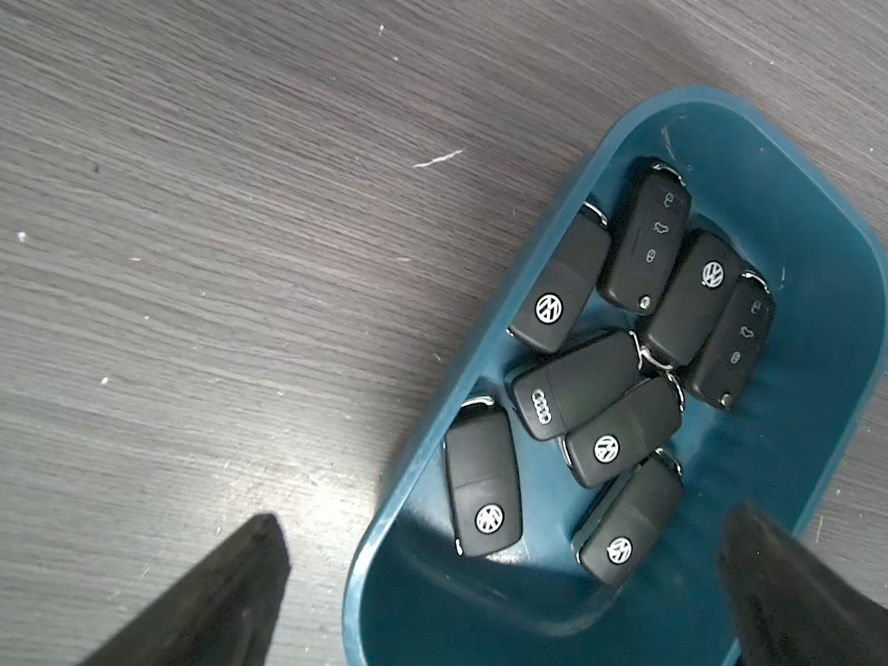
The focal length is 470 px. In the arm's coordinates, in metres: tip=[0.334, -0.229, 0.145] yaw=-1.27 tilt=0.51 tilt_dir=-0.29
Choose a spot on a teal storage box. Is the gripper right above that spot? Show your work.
Teal storage box: at (833, 279)
Spot straight below the gripper: (440, 436)
Gap right in the picture ~ 0.184 m
Gap up in the picture ~ 0.043 m
Picture right, in the arm's axes = (cos(yaw), sin(yaw)) = (cos(-1.27), sin(-1.27)) = (0.296, -0.955)
Picture up, in the arm's axes = (-sin(yaw), cos(yaw)) = (0.955, 0.296)
Move = gap right * picture right + gap up * picture up = 0.184 * (0.296, -0.955) + 0.043 * (0.955, 0.296) = (0.096, -0.163) m
Goal = tip + move = (0.334, -0.229) + (0.096, -0.163) = (0.430, -0.392) m
Distance to move = sqrt(0.096**2 + (-0.163)**2) = 0.189 m
Lined up (within 0.02 m)? 0.189 >= 0.02, so no
